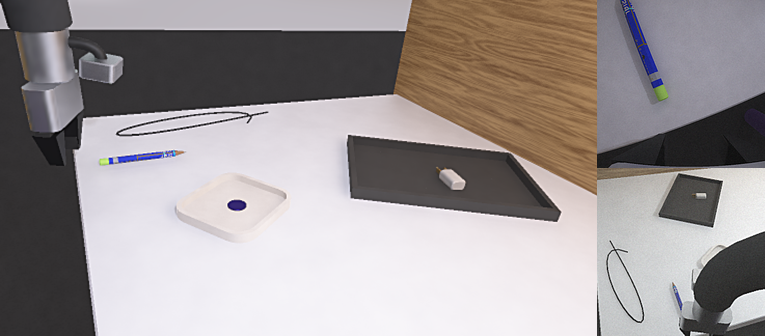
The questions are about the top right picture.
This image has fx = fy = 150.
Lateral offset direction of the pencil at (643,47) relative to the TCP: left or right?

Should be left.

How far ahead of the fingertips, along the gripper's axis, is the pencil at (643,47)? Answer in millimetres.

I'd say 18 millimetres.

